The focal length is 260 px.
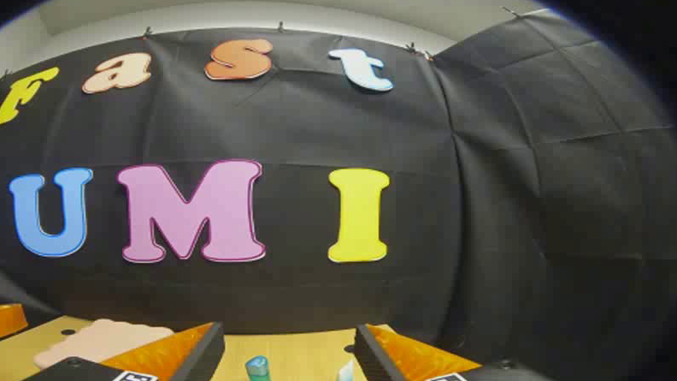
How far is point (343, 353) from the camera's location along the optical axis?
0.51 m

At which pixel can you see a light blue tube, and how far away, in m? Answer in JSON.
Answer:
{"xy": [344, 378], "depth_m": 0.314}

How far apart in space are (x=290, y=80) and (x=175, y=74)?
30.9 cm

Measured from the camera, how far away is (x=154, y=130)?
0.49 meters

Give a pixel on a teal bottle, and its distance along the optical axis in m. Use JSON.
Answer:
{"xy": [258, 378], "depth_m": 0.285}

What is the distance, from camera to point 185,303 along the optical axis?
1.620 ft

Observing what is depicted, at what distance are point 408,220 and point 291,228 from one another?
0.32 m

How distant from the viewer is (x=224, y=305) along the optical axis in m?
0.53

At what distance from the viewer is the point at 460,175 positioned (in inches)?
29.93

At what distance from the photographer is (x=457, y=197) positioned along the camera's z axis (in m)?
0.75

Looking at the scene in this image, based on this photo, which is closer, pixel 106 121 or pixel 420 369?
pixel 420 369

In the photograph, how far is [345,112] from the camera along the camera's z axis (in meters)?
0.65

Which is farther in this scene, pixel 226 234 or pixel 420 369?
pixel 226 234

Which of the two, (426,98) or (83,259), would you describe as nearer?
(83,259)

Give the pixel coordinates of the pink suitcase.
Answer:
[102, 340]

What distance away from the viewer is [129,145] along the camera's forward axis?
1.523 ft

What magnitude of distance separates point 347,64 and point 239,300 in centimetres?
79.0

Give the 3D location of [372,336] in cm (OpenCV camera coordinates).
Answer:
(2.2, 8.3, 11.4)

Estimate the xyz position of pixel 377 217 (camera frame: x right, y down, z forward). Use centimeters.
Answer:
(9.9, 7.3, 65.0)

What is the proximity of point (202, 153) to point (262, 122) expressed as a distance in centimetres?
16.3
